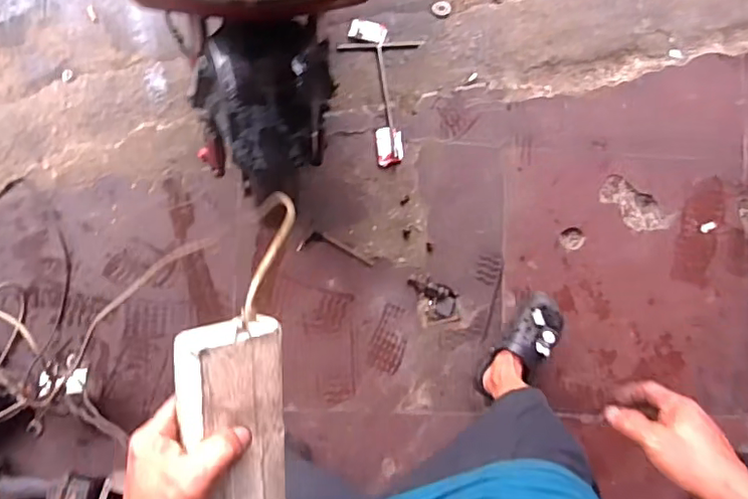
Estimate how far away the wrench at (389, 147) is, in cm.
131.5
